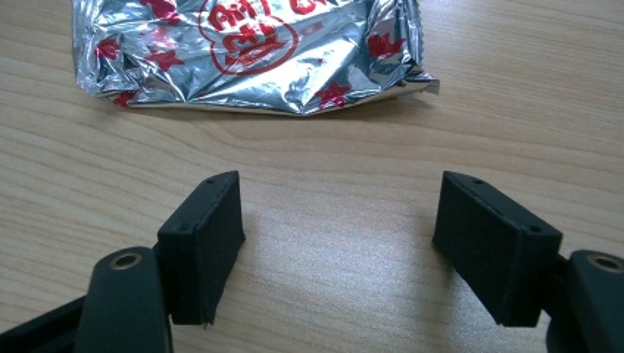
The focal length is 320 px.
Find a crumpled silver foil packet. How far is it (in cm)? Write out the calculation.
Pixel: (250, 52)
Edge pixels: (74, 58), (423, 58)
Span in the image = 423 - 74 = 349 px
Physical span: about 14.5 cm
Distance from the camera = focal length * physical span / span in the image = 320 * 14.5 / 349 = 13.3 cm
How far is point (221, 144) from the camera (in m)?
0.124
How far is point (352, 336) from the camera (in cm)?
9.1
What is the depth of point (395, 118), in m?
0.131
